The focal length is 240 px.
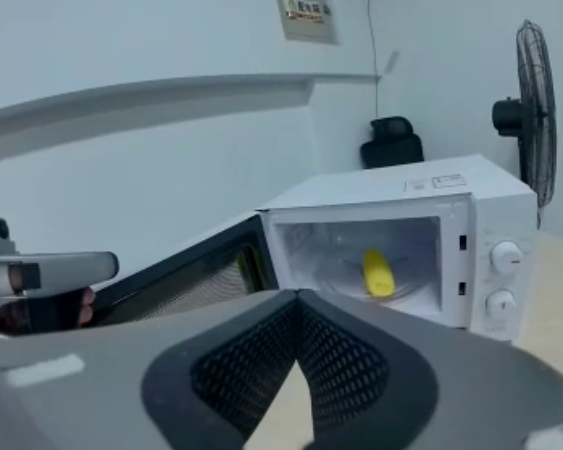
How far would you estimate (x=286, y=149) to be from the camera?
1.34 metres

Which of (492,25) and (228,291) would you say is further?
(492,25)

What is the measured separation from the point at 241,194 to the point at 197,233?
11.44 inches

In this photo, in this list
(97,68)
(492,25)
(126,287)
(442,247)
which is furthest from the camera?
(492,25)

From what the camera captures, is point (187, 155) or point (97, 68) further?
point (187, 155)

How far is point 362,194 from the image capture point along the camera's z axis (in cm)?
38.7

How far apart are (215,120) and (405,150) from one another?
4.033 feet

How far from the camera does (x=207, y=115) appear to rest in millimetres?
1084

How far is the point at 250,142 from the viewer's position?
122.7 centimetres

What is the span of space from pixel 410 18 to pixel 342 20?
50.0cm

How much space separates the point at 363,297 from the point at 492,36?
1638mm

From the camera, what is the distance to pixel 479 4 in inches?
30.85

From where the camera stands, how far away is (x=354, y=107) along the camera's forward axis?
4.718 feet

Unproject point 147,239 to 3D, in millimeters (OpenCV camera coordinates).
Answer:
(-597, 80, 1044)

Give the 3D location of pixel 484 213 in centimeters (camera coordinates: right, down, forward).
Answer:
(24.5, -0.4, 24.2)

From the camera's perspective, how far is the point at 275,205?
45.0 cm

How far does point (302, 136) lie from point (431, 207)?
3.960 feet

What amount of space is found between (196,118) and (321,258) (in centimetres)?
89.1

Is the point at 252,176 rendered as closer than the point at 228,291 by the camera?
No

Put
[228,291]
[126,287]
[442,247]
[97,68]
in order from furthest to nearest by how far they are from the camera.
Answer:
[97,68]
[228,291]
[442,247]
[126,287]

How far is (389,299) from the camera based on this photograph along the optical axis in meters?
0.44

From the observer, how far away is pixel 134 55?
745 millimetres

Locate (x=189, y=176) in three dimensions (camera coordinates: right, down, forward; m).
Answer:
(-0.434, -0.216, 1.097)
